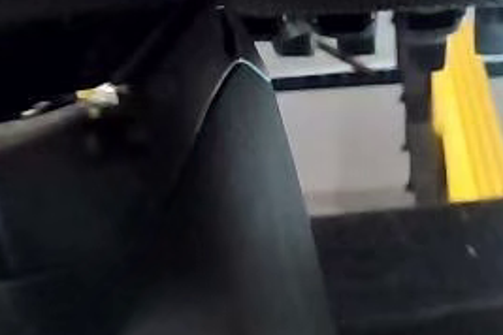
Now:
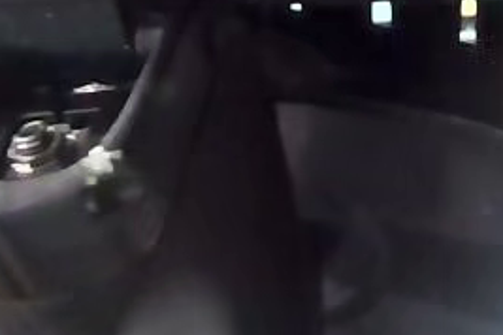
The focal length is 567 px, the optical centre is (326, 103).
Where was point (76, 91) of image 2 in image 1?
moved
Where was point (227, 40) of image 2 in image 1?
moved
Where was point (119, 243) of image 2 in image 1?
on the gripper
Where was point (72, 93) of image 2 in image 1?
moved
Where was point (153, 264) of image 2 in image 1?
on the gripper
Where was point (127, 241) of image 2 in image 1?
on the gripper
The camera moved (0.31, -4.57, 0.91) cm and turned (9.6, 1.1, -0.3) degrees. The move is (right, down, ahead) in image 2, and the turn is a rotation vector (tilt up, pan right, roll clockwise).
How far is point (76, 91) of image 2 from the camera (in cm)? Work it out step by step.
In image 1: it moved, so can't triangulate
Depth: about 7.7 cm
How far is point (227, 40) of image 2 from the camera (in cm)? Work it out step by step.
In image 1: it moved, so can't triangulate
Depth: about 8.7 cm
